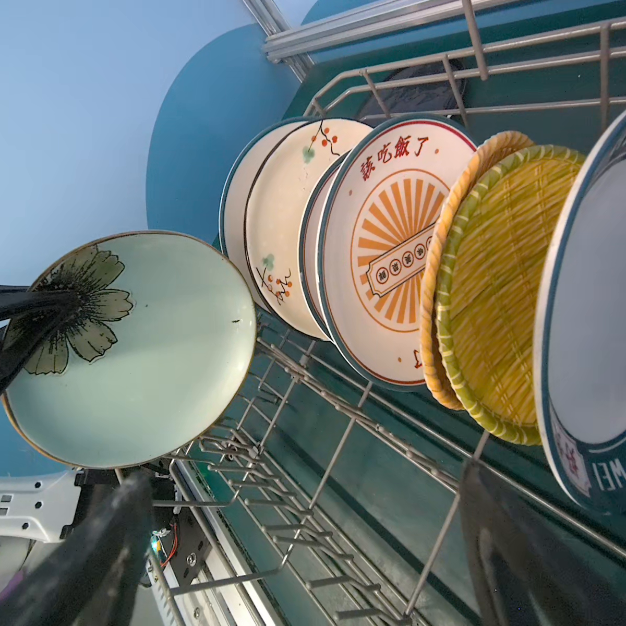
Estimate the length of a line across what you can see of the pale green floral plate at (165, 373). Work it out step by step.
True size ~ 18.9 cm
Opposite edges: (103, 469), (167, 231)
Apparent size = sqrt((167 - 103)**2 + (469 - 231)**2) = 246 px
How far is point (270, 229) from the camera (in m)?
0.323
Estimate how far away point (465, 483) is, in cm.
8.7
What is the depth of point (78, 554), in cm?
6.6
